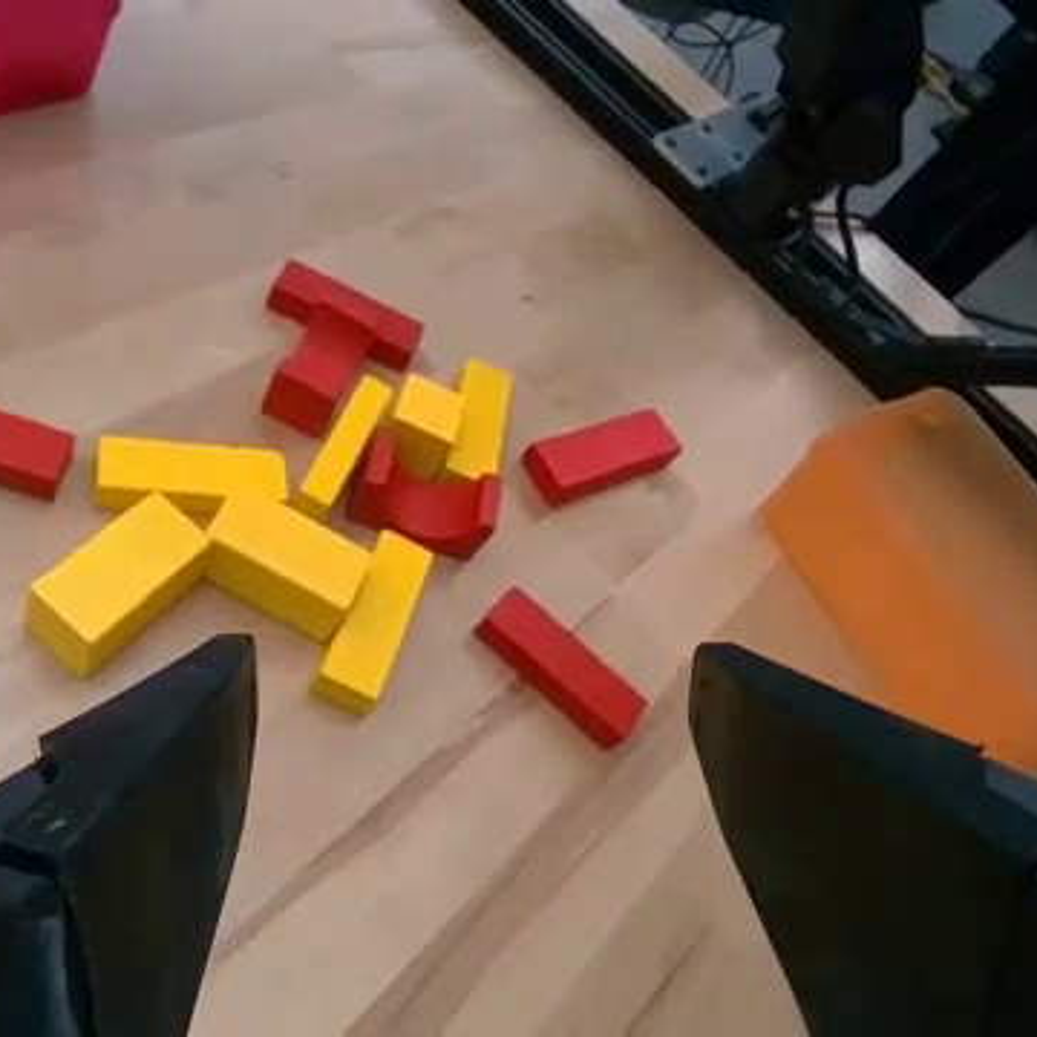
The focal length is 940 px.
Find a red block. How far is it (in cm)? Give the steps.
Position in the image: (522, 632)
Endpoints: (492, 607), (633, 731)
Size in pixels = √((633 - 492)² + (731 - 607)²) = 188 px
Physical size ≈ 7.6 cm
Depth = focal length · physical size / size in pixels = 940 · 7.6 / 188 = 38.0 cm
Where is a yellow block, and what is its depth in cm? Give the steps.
Position in the image: (131, 571)
Endpoints: (44, 642), (189, 519)
Size in pixels = √((189 - 44)² + (642 - 519)²) = 190 px
Physical size ≈ 6.6 cm
Depth = focal length · physical size / size in pixels = 940 · 6.6 / 190 = 32.7 cm
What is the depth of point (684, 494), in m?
0.495
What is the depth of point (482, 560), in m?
0.422
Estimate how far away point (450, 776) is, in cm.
36.0
